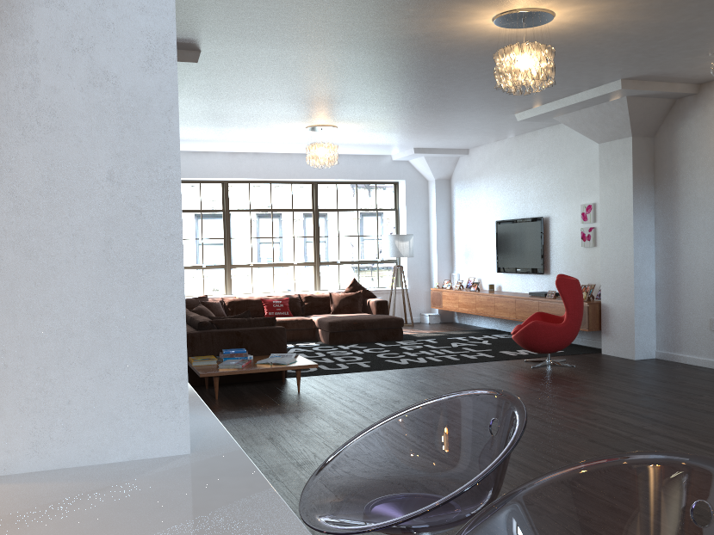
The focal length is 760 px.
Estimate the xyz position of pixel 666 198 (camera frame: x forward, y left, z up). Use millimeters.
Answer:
(8512, -3475, 779)

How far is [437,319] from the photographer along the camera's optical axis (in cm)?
1342

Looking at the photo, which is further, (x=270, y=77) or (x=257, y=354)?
(x=257, y=354)

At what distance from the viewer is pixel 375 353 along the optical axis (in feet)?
32.1

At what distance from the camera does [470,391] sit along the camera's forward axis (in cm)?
180

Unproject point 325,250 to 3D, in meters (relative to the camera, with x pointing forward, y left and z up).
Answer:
(13.49, 0.56, 0.30)

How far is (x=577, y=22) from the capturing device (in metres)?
5.67

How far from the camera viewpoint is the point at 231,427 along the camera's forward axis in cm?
586

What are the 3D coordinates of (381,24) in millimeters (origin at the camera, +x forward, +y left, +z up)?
(5619, -184, 1784)

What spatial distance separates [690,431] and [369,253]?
882cm

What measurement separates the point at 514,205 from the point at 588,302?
8.94 feet

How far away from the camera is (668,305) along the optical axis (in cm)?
852

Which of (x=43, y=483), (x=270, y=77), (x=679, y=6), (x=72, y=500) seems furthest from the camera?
(x=270, y=77)

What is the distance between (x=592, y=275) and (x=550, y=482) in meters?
8.96

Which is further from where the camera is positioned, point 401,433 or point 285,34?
point 285,34

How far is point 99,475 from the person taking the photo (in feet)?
5.56

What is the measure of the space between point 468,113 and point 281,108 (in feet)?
7.58

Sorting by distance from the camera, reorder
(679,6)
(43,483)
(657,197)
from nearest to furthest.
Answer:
(43,483) < (679,6) < (657,197)

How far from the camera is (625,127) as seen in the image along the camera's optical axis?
852cm

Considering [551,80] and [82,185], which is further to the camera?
[551,80]

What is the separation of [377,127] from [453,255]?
3.86 m

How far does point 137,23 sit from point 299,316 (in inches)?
402

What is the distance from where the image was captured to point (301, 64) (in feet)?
22.2
